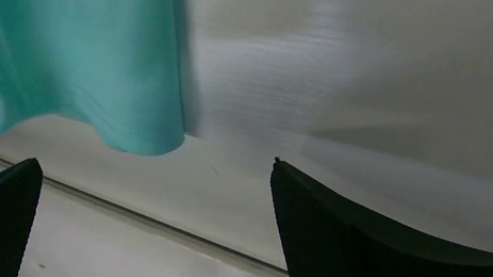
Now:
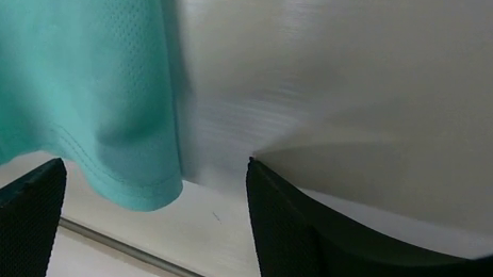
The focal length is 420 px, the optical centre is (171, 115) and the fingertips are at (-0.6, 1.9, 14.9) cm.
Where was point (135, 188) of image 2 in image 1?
[142, 132]
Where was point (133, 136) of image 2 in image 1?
[142, 83]
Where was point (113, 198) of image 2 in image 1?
[122, 145]
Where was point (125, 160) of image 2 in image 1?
[134, 108]
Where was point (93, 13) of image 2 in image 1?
out of view
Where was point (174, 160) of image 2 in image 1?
[177, 112]
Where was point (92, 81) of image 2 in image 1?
[108, 33]
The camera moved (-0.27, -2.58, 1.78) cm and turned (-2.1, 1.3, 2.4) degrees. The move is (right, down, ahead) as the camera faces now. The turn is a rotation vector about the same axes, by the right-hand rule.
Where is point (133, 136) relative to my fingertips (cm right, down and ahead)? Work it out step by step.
In image 1: (142, 83)
Lens distortion: small
With the camera's turn undone = (142, 83) rotated by (2.1, -1.3, -2.4) degrees = (131, 69)
Disparity in y = 69 - 136 = -67 px
Pixels from centre = 69 - 115 = -46 px
Depth = (focal length · move down - pixels from centre · move ahead) / disparity = (420 · (-2.58) - (-46) · 1.78) / (-67) = (-1083.6 - (-81.88)) / (-67) = -1001.72 / (-67) = 15.0 cm
Right of the camera = (x - centre x) · depth / focal length = (133 - 171) · 15.0 / 420 = -1.4 cm
Down from the camera = (y - centre y) · depth / focal length = (136 - 115) · 15.0 / 420 = 0.8 cm
From the fingertips = (right, down, depth) - fingertips = (-1.4, 0.8, 15.0) - (-0.6, 1.9, 14.9) = (-0.8, -1.1, 0.1) cm
If I closed now, would that point be between the fingertips? maybe
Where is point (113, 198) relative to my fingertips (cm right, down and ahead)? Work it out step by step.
In image 1: (122, 145)
Lens distortion: small
With the camera's turn undone = (122, 145) rotated by (2.1, -1.3, -2.4) degrees = (113, 132)
Disparity in y = 132 - 198 = -66 px
Pixels from centre = 132 - 115 = 17 px
Depth = (focal length · move down - pixels from centre · move ahead) / disparity = (420 · (-2.58) - 17 · 1.78) / (-66) = (-1083.6 - 30.26) / (-66) = -1113.86 / (-66) = 16.9 cm
Right of the camera = (x - centre x) · depth / focal length = (113 - 171) · 16.9 / 420 = -2.3 cm
Down from the camera = (y - centre y) · depth / focal length = (198 - 115) · 16.9 / 420 = 3.3 cm
From the fingertips = (right, down, depth) - fingertips = (-2.3, 3.3, 16.9) - (-0.6, 1.9, 14.9) = (-1.7, 1.4, 2.0) cm
If I closed now, would that point be between the fingertips? no
